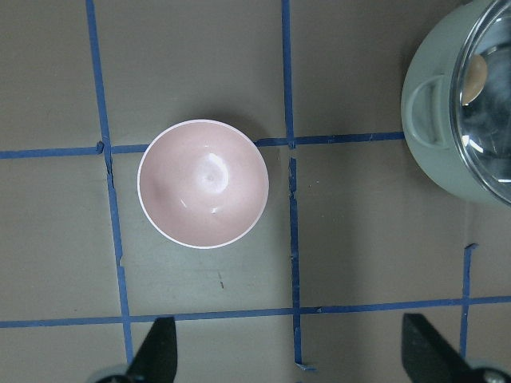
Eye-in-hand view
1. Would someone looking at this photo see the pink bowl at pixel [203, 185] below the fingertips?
No.
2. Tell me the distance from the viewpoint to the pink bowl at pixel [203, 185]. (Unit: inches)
Approx. 18.9 inches.
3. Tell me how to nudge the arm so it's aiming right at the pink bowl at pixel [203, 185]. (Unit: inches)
3.3 inches to the left and 1.3 inches up.
